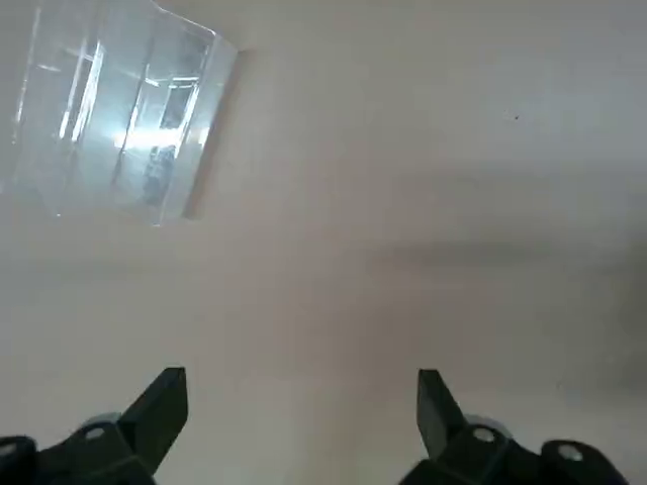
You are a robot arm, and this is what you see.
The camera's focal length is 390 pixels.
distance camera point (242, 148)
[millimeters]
I'd say 516 mm.
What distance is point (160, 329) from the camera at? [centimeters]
Roughly 58.4 cm from the viewpoint.
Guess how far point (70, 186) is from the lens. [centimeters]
Around 53.6 cm.
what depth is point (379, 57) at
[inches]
Its depth is about 19.0 in.
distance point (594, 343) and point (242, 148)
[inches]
Straight line: 22.1 in.
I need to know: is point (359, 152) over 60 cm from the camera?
nope
